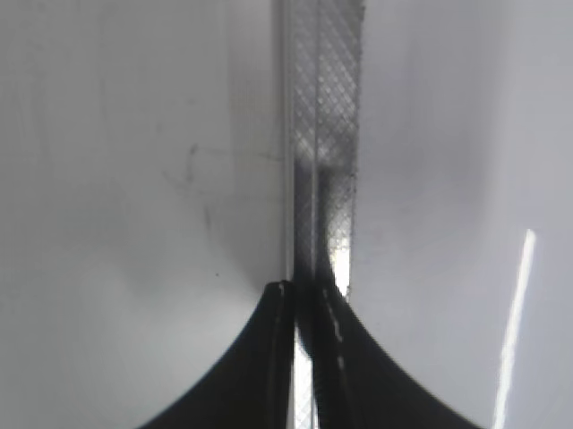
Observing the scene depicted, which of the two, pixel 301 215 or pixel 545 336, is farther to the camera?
pixel 545 336

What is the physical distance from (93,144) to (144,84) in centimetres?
1.9

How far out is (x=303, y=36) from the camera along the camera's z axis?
9.9cm

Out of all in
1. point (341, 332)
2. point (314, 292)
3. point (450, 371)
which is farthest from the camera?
point (450, 371)

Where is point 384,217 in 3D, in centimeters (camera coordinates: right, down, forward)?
(2.6, 0.5, 11.9)

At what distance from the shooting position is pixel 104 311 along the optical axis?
0.390 ft

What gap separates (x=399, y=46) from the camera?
4.10 inches

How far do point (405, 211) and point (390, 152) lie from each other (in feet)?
0.056

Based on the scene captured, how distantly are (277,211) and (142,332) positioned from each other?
51 mm

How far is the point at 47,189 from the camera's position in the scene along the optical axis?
0.349 ft

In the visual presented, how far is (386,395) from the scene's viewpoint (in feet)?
0.228

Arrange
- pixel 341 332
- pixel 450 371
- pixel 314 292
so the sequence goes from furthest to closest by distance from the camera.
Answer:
pixel 450 371 → pixel 314 292 → pixel 341 332

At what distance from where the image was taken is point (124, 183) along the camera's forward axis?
108 mm

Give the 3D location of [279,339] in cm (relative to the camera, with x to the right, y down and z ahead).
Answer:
(-0.1, 2.8, 8.9)

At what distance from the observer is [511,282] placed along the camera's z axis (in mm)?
132

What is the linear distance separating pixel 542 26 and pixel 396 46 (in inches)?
1.45

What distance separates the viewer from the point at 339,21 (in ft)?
0.325

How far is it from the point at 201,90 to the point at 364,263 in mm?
63

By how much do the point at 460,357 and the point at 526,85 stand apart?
0.083 metres

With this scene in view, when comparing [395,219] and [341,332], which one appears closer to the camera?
[341,332]

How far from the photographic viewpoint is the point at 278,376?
7.8 centimetres

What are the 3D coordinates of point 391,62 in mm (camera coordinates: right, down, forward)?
(25, -33, 106)

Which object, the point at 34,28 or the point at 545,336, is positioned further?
the point at 545,336
